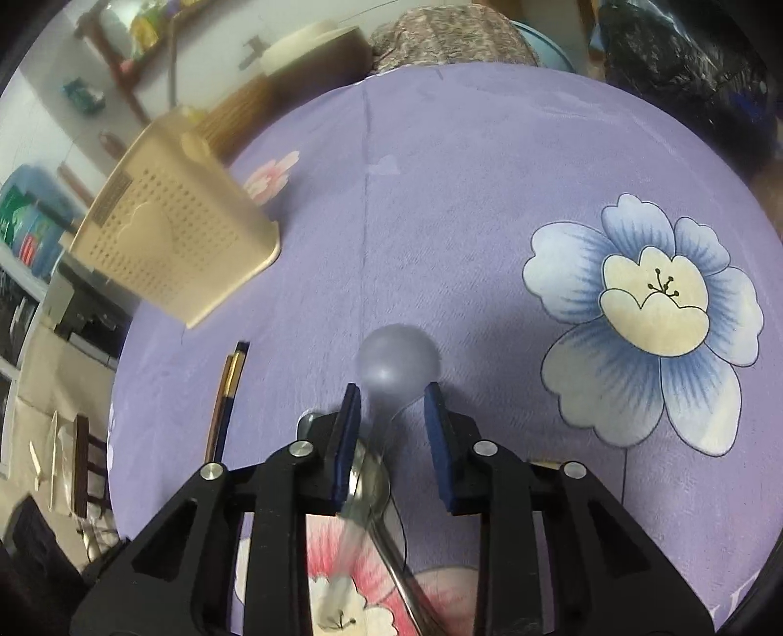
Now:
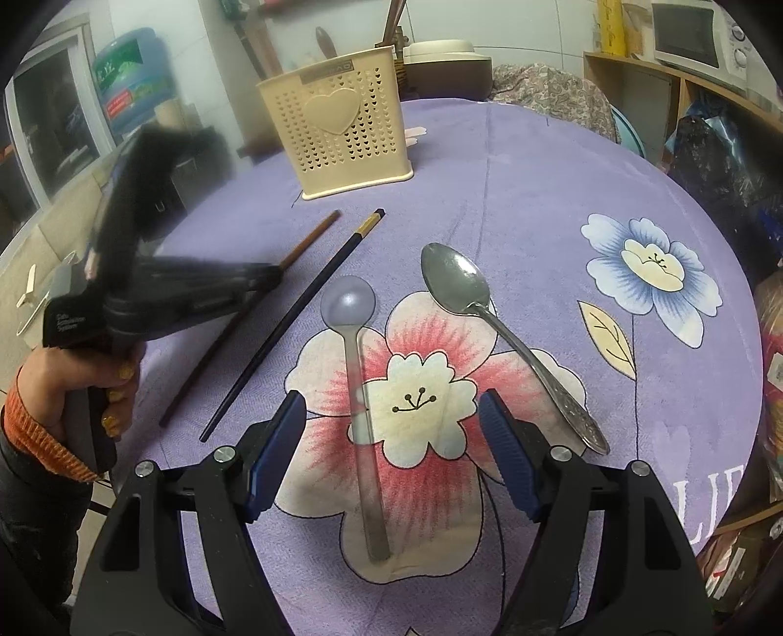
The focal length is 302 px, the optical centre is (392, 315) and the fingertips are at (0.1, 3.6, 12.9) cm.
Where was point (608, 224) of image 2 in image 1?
[568, 241]
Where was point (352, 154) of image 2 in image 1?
[197, 266]
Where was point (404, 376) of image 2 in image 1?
[321, 598]
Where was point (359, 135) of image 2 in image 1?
[190, 244]
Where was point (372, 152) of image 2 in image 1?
[216, 253]
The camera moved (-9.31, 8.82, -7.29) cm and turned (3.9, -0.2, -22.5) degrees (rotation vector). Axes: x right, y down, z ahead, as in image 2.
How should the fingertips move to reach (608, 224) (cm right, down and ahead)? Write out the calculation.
Same point in image 1: (568, 241)
Lens distortion: too large to triangulate
Depth ~ 20.8 cm
Right of the camera ~ 19.1 cm
Down from the camera ~ -8.1 cm
From the fingertips = (right, down, depth) - fingertips = (19.1, -8.1, 20.8) - (0.1, 3.6, 12.9) = (19.0, -11.7, 7.9) cm
Is that point where the fingertips would close? no
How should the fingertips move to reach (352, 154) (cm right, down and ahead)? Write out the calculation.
Same point in image 1: (197, 266)
Lens distortion: too large to triangulate
Depth ~ 28.9 cm
Right of the camera ~ -4.3 cm
Down from the camera ~ -17.4 cm
From the fingertips = (right, down, depth) - fingertips = (-4.3, -17.4, 28.9) - (0.1, 3.6, 12.9) = (-4.4, -21.0, 16.0) cm
Is that point where the fingertips would close? no
